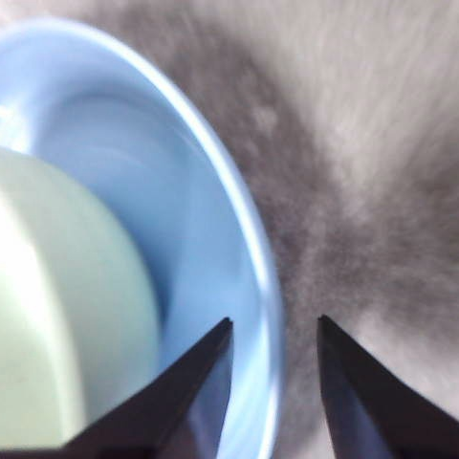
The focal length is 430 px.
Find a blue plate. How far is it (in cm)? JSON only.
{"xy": [56, 91], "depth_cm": 17.3}
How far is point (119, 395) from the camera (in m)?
0.12
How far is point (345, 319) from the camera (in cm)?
12.6
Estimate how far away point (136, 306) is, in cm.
13.8
